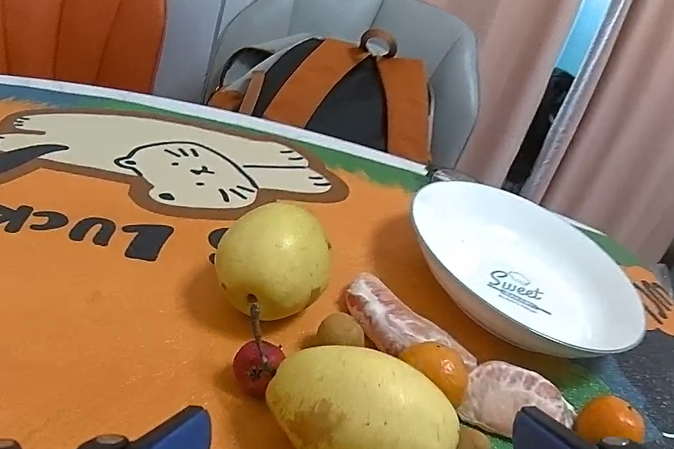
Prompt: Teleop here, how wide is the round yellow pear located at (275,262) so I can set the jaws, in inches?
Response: around 2.5 inches

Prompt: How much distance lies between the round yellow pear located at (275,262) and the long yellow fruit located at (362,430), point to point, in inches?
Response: around 4.0 inches

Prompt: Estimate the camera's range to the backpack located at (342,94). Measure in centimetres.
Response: around 72.4 centimetres

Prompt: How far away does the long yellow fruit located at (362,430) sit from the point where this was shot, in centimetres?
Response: around 18.2 centimetres

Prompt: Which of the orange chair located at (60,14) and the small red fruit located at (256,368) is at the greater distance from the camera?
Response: the orange chair

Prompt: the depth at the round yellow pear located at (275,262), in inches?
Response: around 9.6 inches

